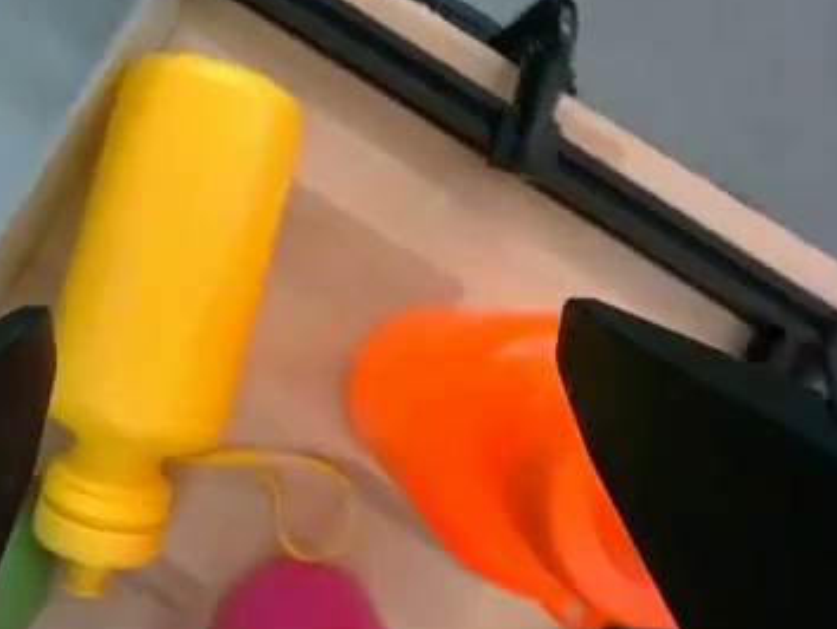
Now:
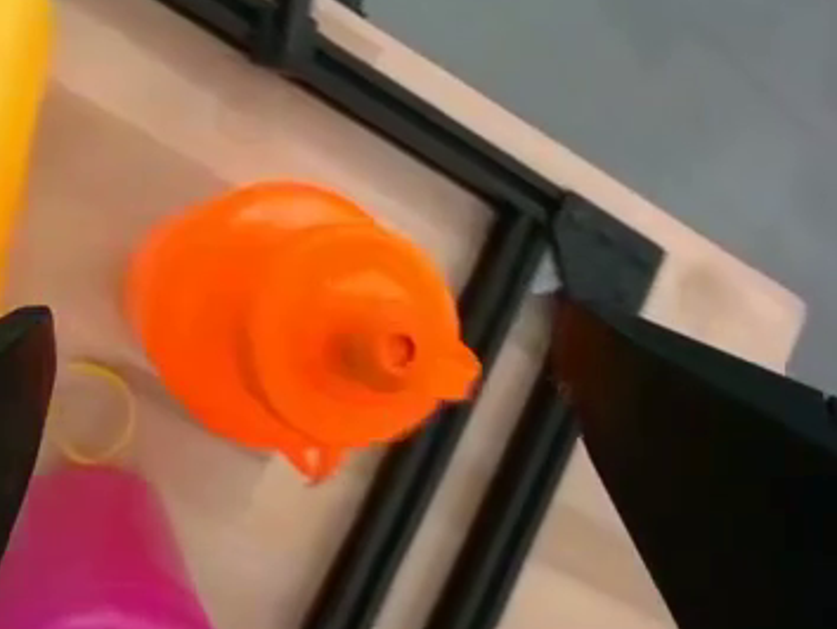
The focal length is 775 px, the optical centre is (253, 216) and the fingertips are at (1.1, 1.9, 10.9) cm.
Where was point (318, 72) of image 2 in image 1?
[557, 175]
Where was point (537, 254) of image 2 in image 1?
[809, 380]
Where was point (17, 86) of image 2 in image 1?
[264, 192]
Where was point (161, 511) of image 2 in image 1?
[375, 617]
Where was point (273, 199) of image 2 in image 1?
[543, 334]
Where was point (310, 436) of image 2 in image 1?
[590, 602]
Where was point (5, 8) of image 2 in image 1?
[260, 119]
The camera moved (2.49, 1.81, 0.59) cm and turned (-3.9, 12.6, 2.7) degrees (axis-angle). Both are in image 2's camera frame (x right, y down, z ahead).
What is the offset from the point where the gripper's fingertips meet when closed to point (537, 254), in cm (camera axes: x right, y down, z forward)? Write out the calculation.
Same point in image 1: (809, 380)
Lens distortion: too large to triangulate
Depth by eye ~ 34.8 cm
Right of the camera = (x - centre x) * depth / focal length = (537 - 253) * 34.8 / 775 = 12.8 cm
Down from the camera = (y - centre y) * depth / focal length = (254 - 216) * 34.8 / 775 = 1.7 cm
Offset = (right, down, depth) - fingertips = (12.8, 1.7, 34.8) - (1.1, 1.9, 10.9) = (11.7, -0.2, 23.9) cm
Between the fingers? no
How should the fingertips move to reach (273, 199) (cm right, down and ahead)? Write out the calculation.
Same point in image 1: (543, 334)
Lens distortion: small
Without the rotation = (543, 334) rotated by (3.9, -12.6, -2.7) degrees = (363, 266)
Disparity in x = 363 - 273 = 90 px
Pixels from centre = 363 - 253 = 110 px
Depth = (focal length * move right - pixels from centre * move ahead) / disparity = (775 * 2.49 - 110 * 0.59) / 90 = (1929.75 - 64.9) / 90 = 1864.85 / 90 = 20.7 cm
Right of the camera = (x - centre x) * depth / focal length = (273 - 253) * 20.7 / 775 = 0.5 cm
Down from the camera = (y - centre y) * depth / focal length = (199 - 216) * 20.7 / 775 = -0.5 cm
Offset = (right, down, depth) - fingertips = (0.5, -0.5, 20.7) - (1.1, 1.9, 10.9) = (-0.6, -2.4, 9.8) cm
Between the fingers? no
